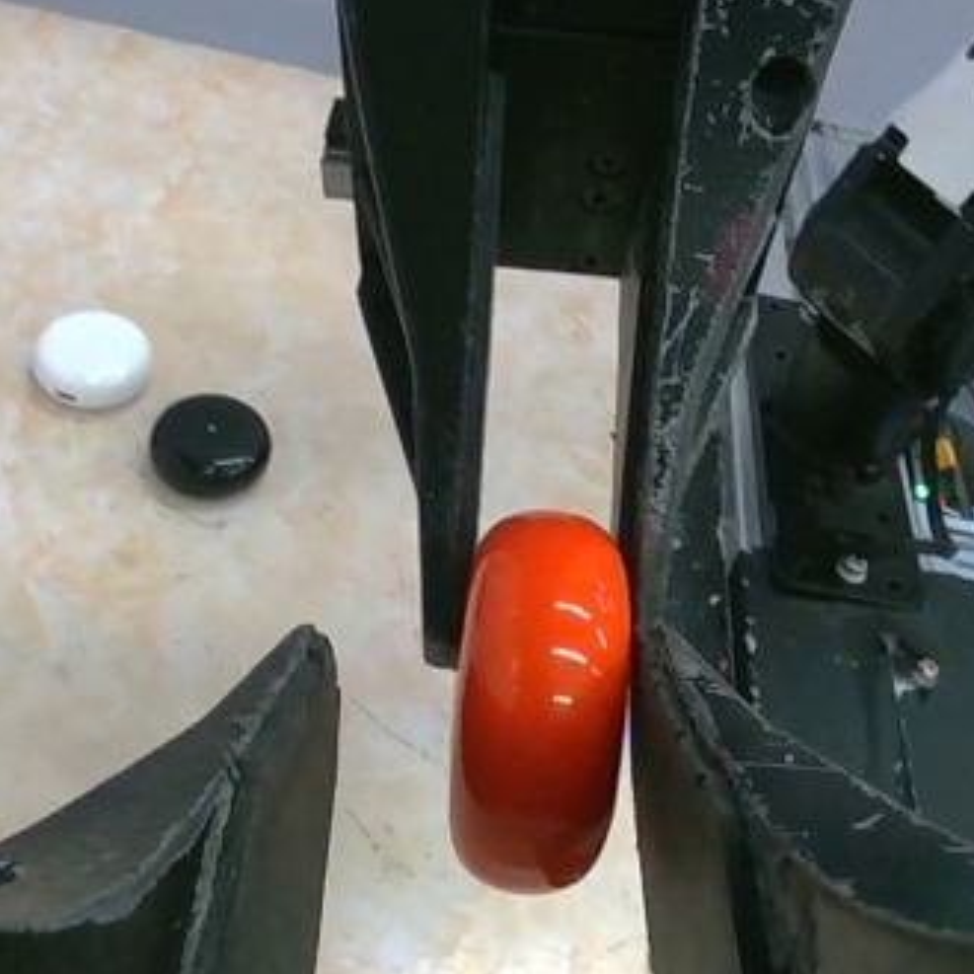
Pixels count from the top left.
Width of the white round puck located at <93, 356> please. (in centimeters)
~4.7 cm.

Width of the black puck located at <211, 445> please. (in centimeters)
~4.7 cm.

Tell me the distance from the camera to the black puck located at <211, 445>. (in centimeters)
~46.4 cm.

What's the as-the-crow-flies distance from the black puck located at <211, 445> to the white round puck located at <93, 356>? (in centimeters)
~6.9 cm.

